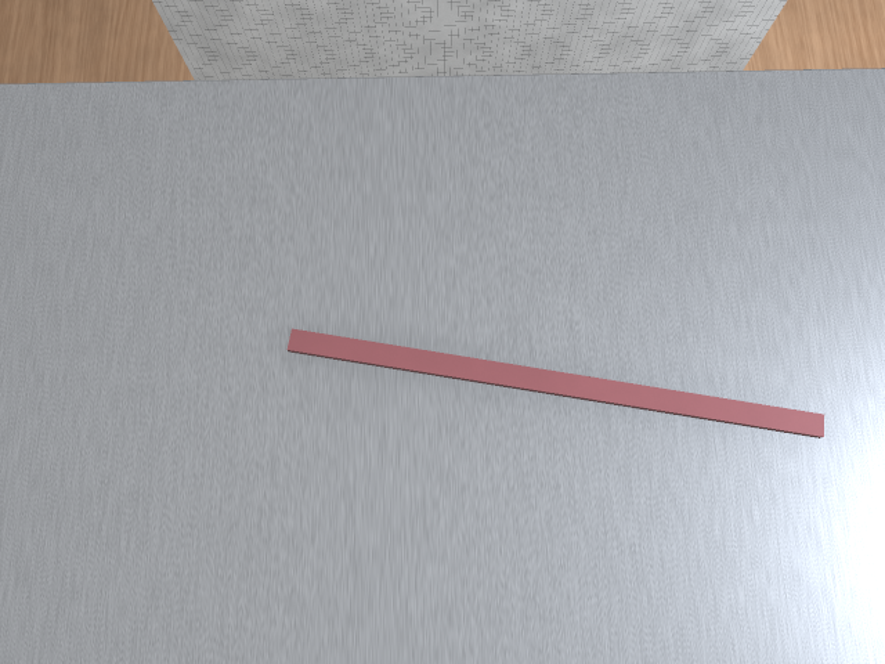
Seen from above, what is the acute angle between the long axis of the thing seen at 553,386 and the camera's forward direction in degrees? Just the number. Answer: 81
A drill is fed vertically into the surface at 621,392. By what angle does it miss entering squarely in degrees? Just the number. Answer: 0
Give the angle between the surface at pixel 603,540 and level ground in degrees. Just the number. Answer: 0
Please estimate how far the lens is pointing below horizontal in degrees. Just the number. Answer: 74
